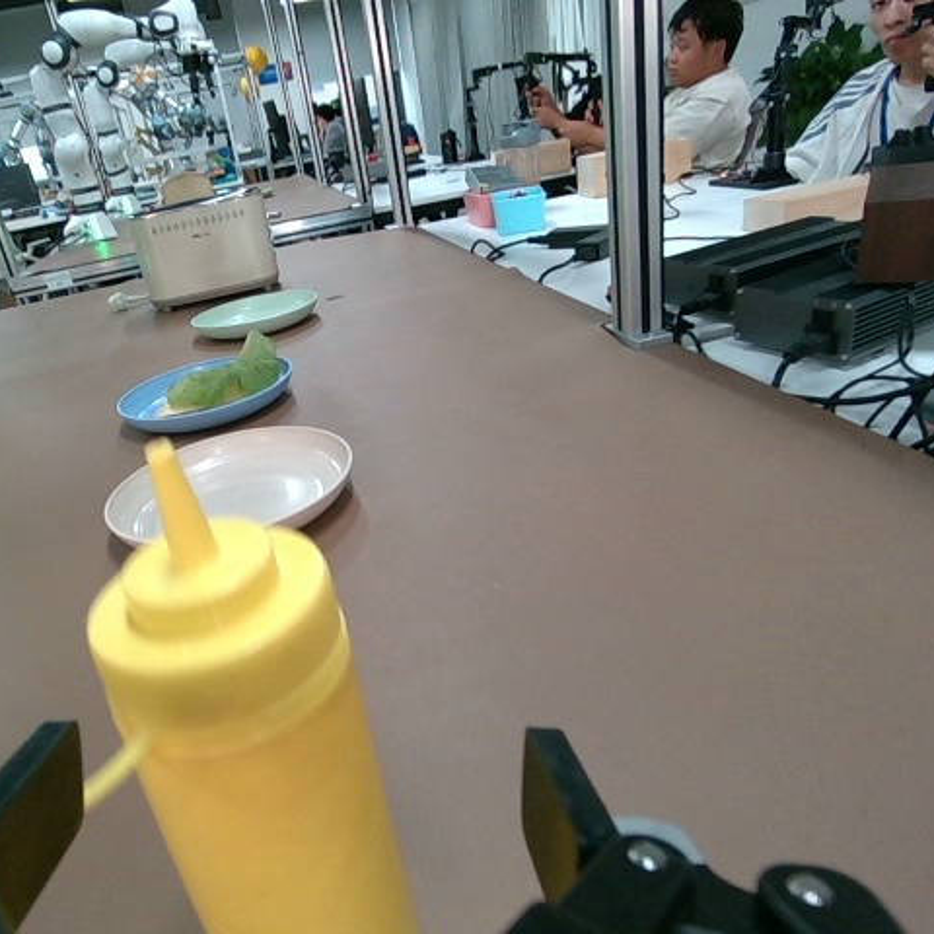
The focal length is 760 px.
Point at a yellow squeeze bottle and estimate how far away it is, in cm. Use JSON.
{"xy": [218, 633], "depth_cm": 16.3}
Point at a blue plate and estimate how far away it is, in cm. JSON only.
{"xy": [141, 407], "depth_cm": 83.1}
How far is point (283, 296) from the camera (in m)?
1.194
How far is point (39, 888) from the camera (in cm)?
13.0
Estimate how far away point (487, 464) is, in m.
0.588
